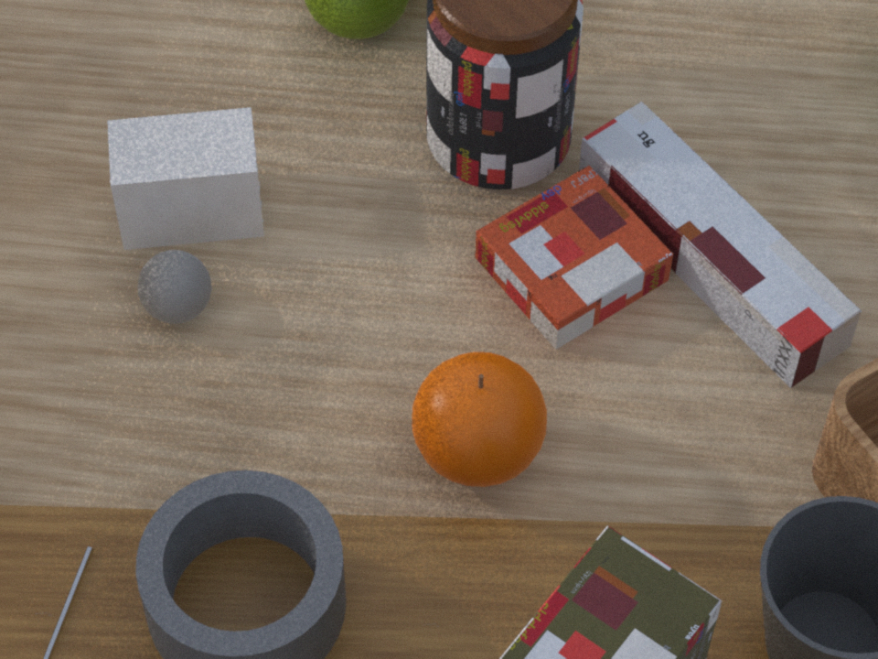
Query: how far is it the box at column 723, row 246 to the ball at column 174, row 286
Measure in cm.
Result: around 30.2 cm
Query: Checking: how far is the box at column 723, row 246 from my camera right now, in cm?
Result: around 115.1 cm
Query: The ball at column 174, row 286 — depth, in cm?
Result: around 113.5 cm
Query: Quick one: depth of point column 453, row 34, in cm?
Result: around 112.1 cm
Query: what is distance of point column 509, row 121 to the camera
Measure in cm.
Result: around 115.8 cm
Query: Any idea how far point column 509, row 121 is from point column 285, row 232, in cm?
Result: around 14.7 cm
